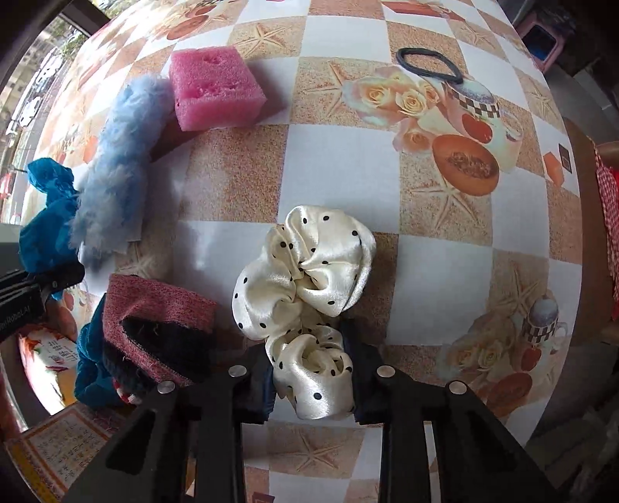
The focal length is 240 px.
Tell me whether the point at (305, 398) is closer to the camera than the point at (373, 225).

yes

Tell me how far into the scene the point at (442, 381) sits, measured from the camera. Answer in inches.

5

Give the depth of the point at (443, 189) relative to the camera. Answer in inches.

5

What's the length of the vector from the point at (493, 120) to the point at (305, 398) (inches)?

9

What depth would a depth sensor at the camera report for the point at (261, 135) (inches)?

5

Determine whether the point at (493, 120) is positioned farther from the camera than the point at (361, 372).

yes

